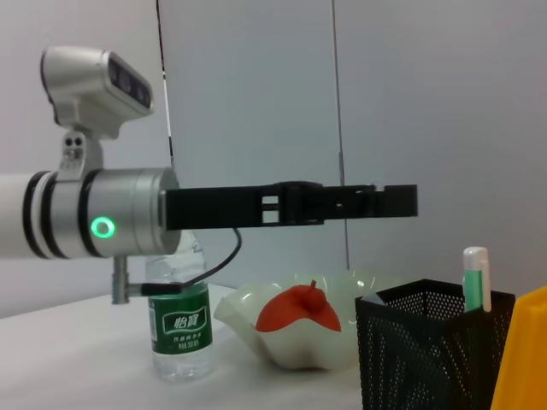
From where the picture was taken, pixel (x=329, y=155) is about 25.9 inches away.
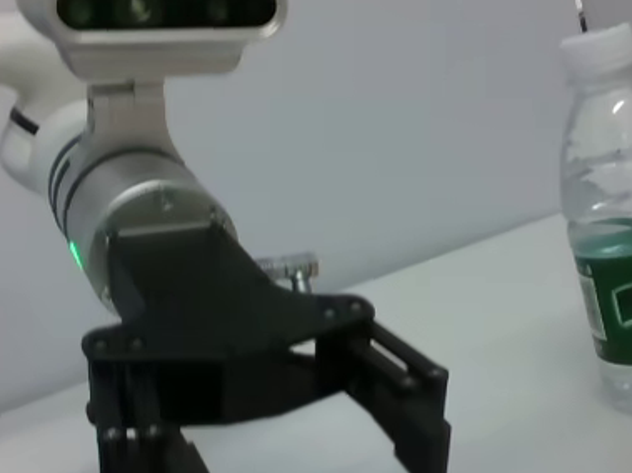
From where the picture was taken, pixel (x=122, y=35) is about 12.3 inches away.
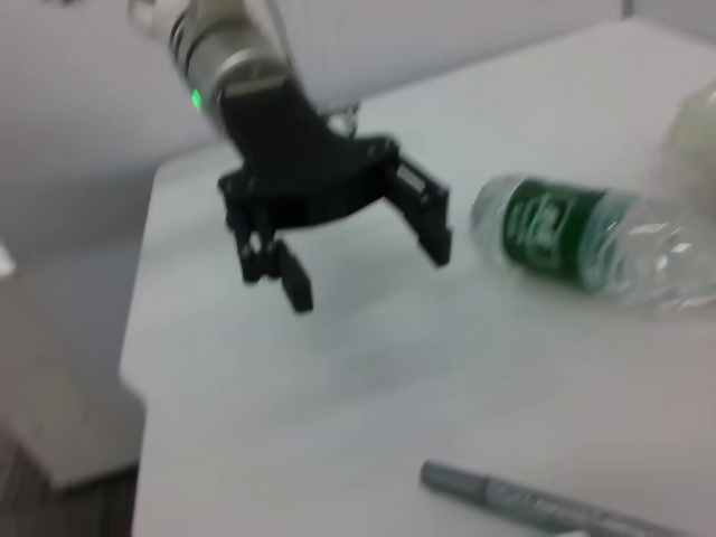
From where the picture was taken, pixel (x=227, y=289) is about 20.5 inches away.
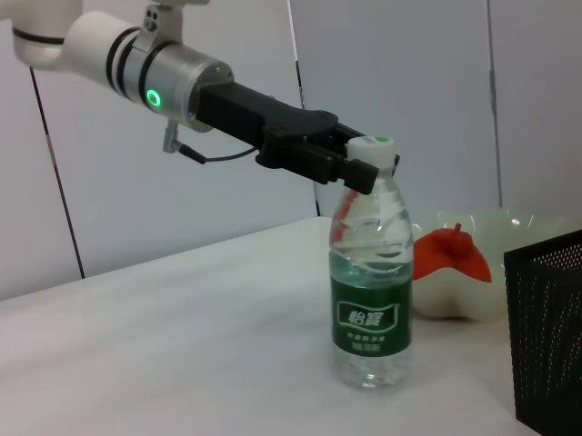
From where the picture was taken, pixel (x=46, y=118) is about 30.9 inches away.
